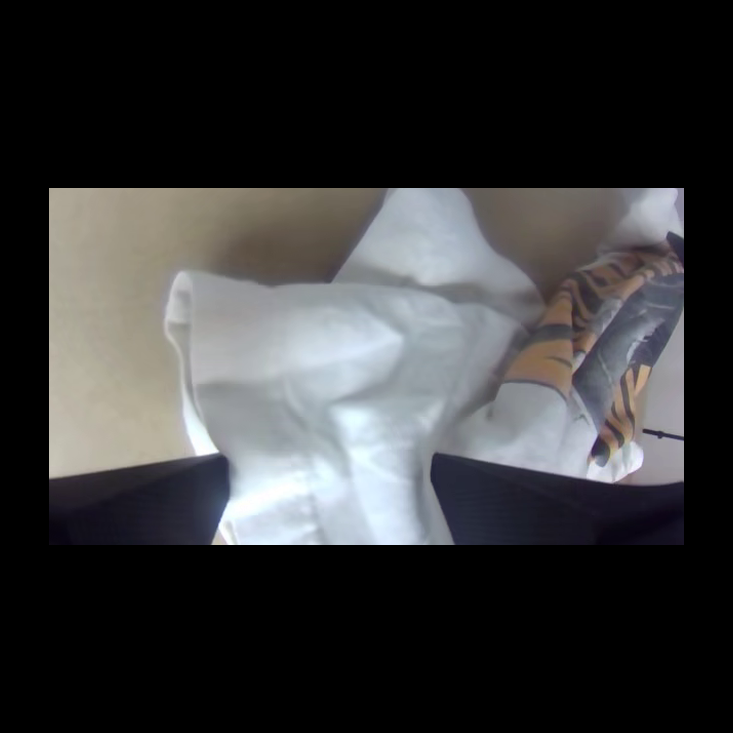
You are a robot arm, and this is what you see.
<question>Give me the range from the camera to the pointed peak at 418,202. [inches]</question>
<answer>approximately 5.6 in</answer>
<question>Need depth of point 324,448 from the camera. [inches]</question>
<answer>approximately 4.4 in</answer>
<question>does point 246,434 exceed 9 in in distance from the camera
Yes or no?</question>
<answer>no</answer>
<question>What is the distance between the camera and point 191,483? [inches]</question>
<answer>approximately 3.0 in</answer>
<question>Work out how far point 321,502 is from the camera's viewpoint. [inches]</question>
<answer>approximately 4.3 in</answer>
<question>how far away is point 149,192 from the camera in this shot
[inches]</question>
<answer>approximately 3.8 in</answer>
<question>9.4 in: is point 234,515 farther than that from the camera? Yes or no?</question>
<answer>no</answer>
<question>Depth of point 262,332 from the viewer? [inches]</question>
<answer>approximately 4.1 in</answer>
